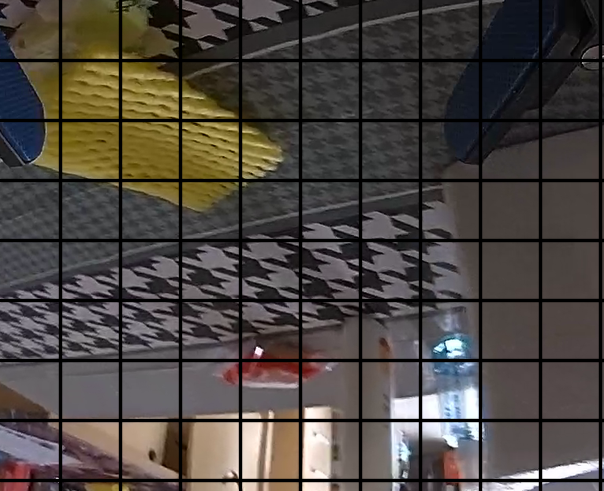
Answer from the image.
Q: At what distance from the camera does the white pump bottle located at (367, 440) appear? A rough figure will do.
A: Approximately 302 millimeters.
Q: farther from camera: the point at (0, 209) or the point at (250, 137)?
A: The point at (0, 209).
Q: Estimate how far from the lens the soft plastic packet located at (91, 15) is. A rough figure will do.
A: Approximately 155 millimeters.
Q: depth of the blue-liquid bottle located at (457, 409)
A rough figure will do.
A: Approximately 349 millimeters.
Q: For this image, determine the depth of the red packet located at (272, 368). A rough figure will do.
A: Approximately 386 millimeters.
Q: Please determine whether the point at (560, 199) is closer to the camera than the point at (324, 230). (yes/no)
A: Yes.
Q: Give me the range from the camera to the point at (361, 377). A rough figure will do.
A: Approximately 330 millimeters.
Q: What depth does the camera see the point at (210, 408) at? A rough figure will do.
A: Approximately 528 millimeters.
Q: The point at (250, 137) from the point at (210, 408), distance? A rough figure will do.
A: Approximately 397 millimeters.
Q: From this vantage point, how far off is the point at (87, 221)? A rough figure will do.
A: Approximately 283 millimeters.
